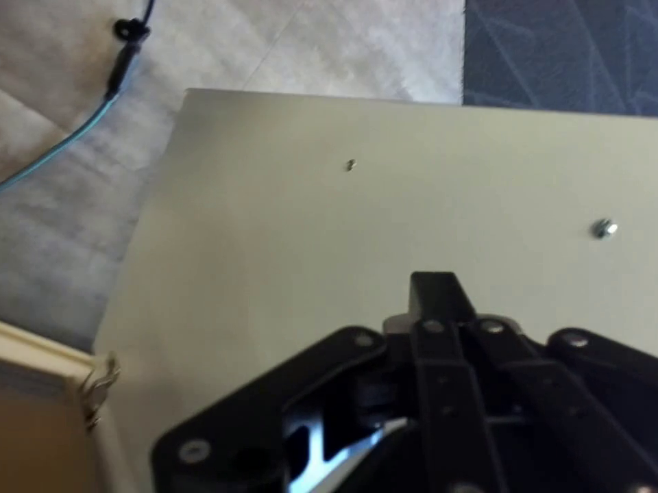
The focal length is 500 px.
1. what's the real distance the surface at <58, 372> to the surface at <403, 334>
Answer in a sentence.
The surface at <58, 372> and the surface at <403, 334> are 27.9 inches apart.
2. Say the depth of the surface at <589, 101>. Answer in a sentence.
The estimated depth of the surface at <589, 101> from the camera is 56.8 inches.
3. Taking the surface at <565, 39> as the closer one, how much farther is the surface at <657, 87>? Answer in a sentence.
The extra depth of the surface at <657, 87> over the surface at <565, 39> is 11.5 inches.
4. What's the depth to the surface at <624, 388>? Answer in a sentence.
The camera depth at the surface at <624, 388> is 4.2 inches.
